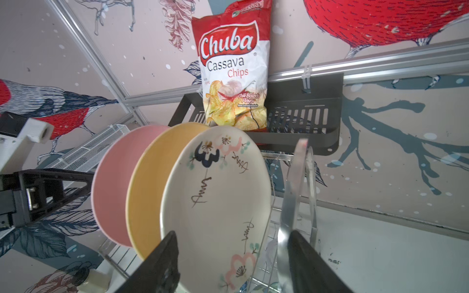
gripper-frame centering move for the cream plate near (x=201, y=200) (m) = left: 0.037 / down: 0.060
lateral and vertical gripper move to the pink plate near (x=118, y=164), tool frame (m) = left: 0.171 / down: 0.049
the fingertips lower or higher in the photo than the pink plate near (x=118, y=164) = lower
